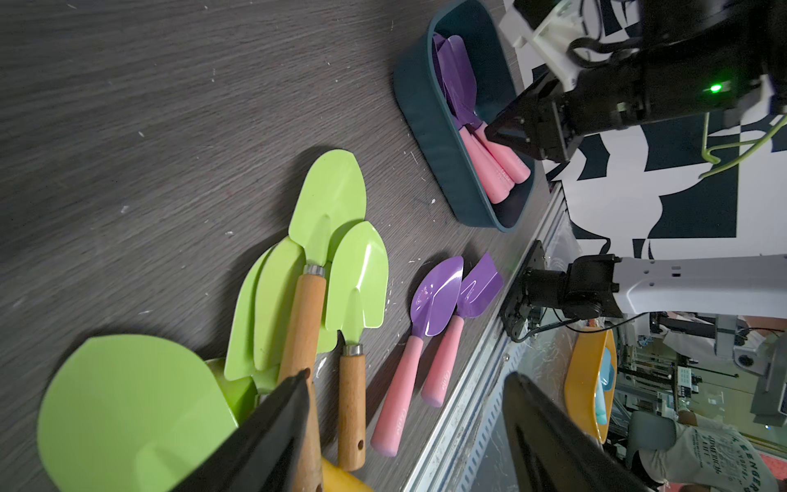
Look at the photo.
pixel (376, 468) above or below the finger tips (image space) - Below
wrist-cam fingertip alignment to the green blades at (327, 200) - Left by 0.06m, up by 0.01m
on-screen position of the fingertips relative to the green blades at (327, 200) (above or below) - Below
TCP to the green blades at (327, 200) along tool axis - 0.16m
